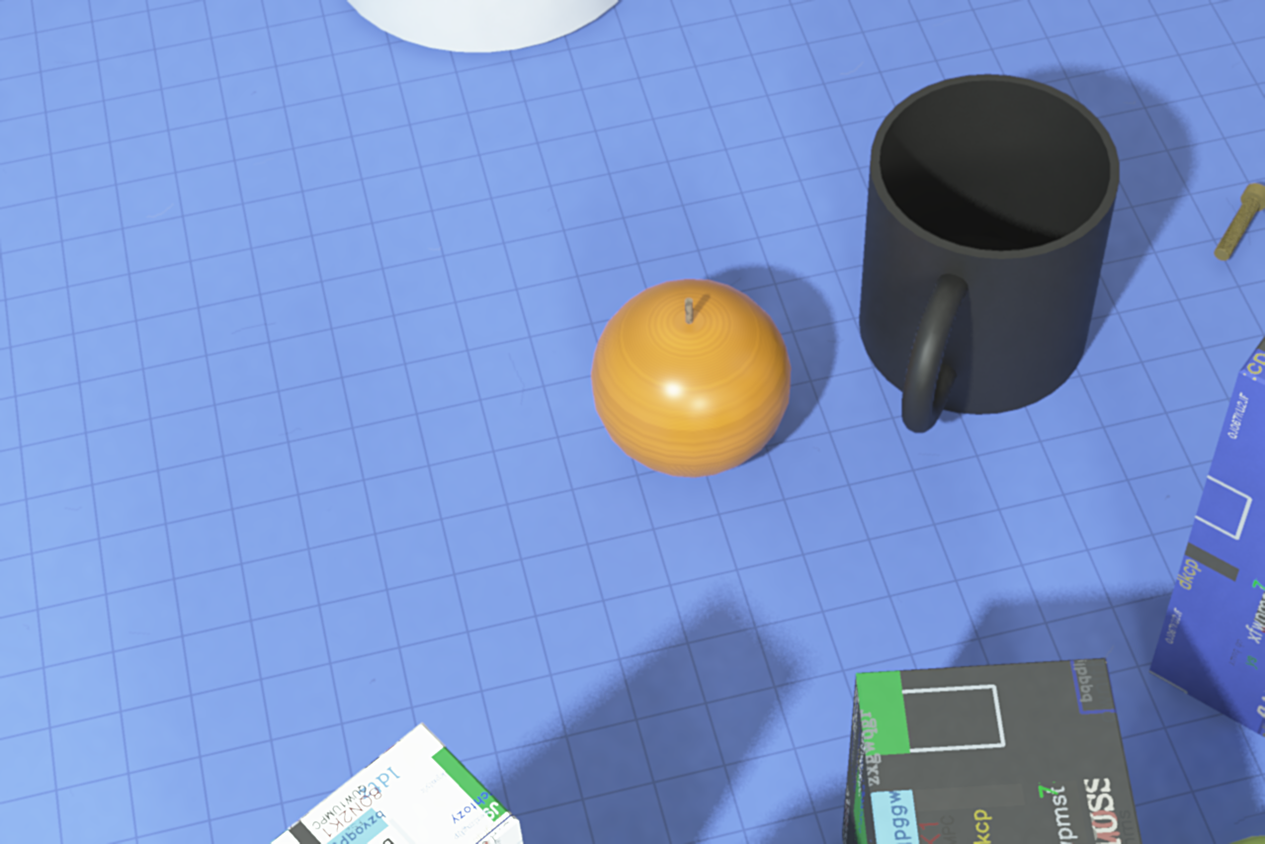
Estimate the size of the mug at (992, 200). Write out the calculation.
Actual size ≈ 11.3 cm
Edges: (977, 414), (1001, 74)
Size in pixels = √((1001 − 977)² + (414 − 74)²) = 341 px
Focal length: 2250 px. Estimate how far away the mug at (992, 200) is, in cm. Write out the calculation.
Distance = focal length × actual size ÷ size in pixels = 2250 × 11.3 ÷ 341 = 74.6 cm
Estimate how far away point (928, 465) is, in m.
0.749
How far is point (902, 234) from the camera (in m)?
0.706
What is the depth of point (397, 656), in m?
0.714
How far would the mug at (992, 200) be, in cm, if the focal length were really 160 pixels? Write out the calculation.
Distance = focal length × actual size ÷ size in pixels = 160 × 11.3 ÷ 341 = 5.3 cm
